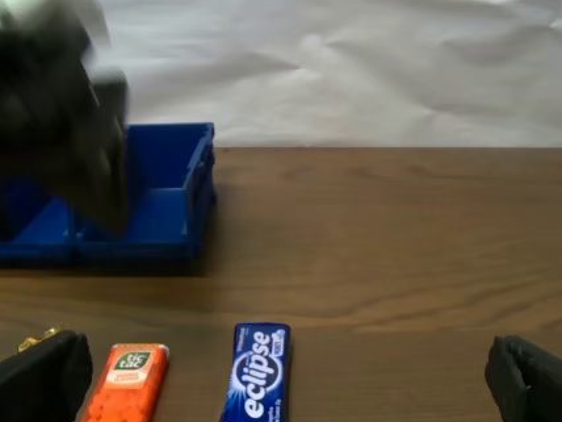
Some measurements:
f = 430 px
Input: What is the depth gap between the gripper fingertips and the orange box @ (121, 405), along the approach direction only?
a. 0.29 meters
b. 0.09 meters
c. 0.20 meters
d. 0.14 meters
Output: b.
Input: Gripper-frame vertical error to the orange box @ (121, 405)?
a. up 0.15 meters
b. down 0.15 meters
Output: b.
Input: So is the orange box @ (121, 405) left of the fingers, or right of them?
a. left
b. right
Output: a.
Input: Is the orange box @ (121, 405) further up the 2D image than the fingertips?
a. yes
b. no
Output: b.
